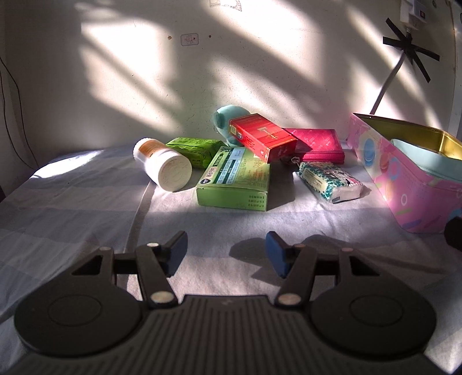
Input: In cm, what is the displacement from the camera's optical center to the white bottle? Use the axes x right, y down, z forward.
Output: -7.5, -2.5, 25.4
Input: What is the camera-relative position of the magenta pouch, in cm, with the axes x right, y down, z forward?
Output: 14.3, -6.3, 30.9
